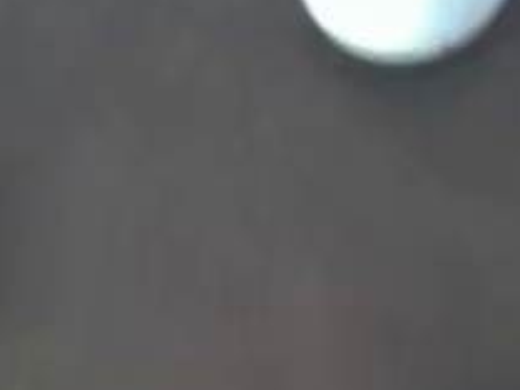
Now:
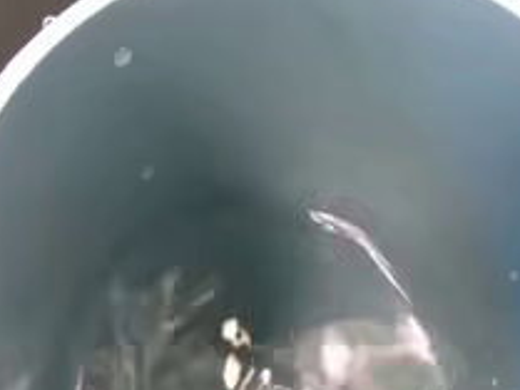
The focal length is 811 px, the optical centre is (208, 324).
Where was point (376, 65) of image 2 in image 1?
out of view
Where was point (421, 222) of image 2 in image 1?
out of view
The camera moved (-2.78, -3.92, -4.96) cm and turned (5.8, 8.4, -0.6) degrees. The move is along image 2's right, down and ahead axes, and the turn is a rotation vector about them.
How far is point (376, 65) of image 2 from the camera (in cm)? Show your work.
Match in image 1: out of view, so can't triangulate
Depth ≈ 9.1 cm
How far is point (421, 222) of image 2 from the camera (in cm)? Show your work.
Match in image 1: out of view, so can't triangulate
Depth ≈ 11.0 cm
